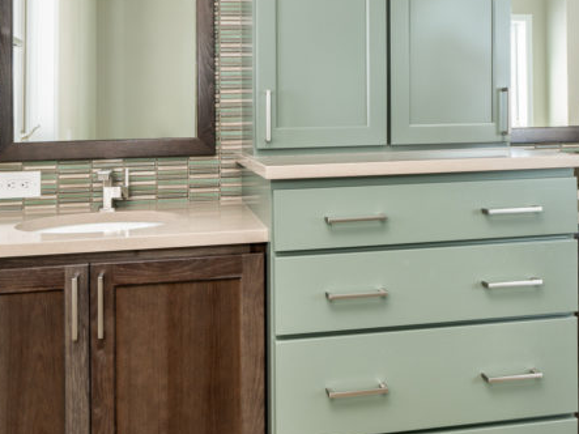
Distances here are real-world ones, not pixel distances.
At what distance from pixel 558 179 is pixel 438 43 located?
59 cm

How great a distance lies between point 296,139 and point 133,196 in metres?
0.60

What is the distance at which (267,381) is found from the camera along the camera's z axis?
5.87ft

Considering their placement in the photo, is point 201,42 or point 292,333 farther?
point 201,42

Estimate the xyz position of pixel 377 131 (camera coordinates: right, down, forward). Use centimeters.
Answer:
(26, -26, 208)

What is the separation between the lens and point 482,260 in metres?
1.75

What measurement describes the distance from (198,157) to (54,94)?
498mm

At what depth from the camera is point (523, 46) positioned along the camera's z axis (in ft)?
7.89

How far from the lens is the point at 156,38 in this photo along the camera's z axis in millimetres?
2246

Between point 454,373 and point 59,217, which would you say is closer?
point 454,373

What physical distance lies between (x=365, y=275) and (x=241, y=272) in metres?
0.31

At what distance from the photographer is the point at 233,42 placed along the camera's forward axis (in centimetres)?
229

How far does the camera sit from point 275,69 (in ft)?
6.57

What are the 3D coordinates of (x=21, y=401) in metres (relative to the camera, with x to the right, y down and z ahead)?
(-0.63, 0.42, 1.72)

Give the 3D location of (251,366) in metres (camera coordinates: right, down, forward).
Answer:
(-0.09, 0.36, 1.78)

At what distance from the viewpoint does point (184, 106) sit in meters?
2.28

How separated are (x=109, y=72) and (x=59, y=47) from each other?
0.18 metres

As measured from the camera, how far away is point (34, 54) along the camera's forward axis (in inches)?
87.2

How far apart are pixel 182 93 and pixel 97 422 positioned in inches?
41.0

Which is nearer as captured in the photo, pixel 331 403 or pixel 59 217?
pixel 331 403

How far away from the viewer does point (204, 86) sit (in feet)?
7.46
